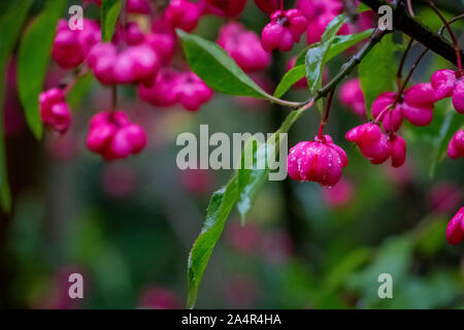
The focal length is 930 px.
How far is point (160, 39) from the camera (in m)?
0.264
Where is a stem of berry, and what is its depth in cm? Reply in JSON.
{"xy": [326, 113], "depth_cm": 20.1}
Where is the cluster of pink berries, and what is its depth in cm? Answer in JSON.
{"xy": [114, 135], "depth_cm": 25.9}
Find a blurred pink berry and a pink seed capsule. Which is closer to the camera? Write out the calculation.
Blurred pink berry: at (124, 64), depth ≈ 23.9 cm
Pink seed capsule: at (317, 162), depth ≈ 20.3 cm
Depths: 20.3 < 23.9
Closer: pink seed capsule
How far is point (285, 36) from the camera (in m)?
0.224
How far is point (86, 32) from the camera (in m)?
0.253
